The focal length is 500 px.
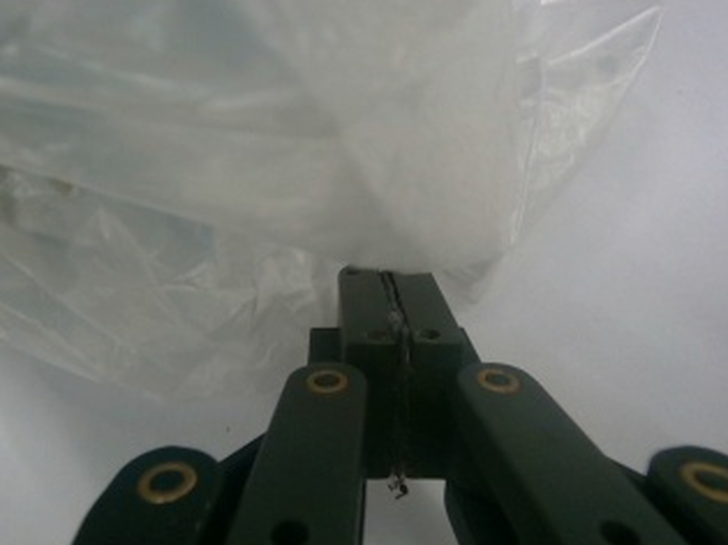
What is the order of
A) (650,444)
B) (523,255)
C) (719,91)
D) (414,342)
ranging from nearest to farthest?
(414,342)
(650,444)
(523,255)
(719,91)

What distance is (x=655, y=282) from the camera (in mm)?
121

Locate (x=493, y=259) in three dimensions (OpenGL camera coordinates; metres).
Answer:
(0.030, 0.003, -0.120)

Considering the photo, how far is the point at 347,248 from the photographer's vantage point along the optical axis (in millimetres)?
120

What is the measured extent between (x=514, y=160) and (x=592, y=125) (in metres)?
0.031

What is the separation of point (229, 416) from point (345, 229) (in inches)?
1.99

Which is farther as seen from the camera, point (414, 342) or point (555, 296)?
point (555, 296)

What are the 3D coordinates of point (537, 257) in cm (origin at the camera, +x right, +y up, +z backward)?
(4.3, 0.4, -12.6)

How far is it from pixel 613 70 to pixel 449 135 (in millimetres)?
65

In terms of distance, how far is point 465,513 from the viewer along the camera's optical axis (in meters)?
0.069

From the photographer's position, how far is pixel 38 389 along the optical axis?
0.115m

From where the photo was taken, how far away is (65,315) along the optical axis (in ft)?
0.341

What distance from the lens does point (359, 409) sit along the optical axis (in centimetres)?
6.4

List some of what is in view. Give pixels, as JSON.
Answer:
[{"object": "crumpled film", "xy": [197, 135]}]

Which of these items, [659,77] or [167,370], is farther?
[659,77]

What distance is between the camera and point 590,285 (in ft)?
0.400

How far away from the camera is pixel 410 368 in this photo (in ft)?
0.252
